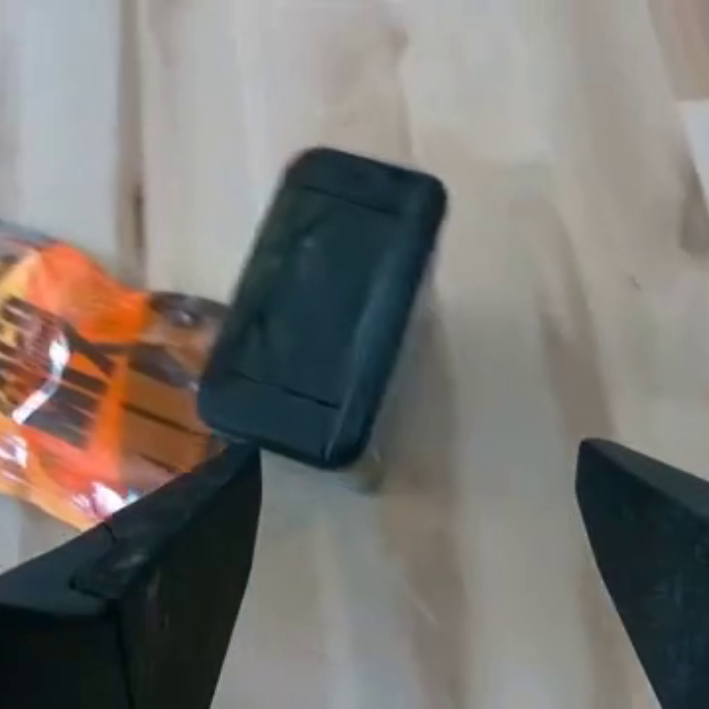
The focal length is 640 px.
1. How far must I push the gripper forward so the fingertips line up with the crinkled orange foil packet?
Roughly 7.2 centimeters
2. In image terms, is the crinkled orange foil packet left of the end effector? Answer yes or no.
Yes
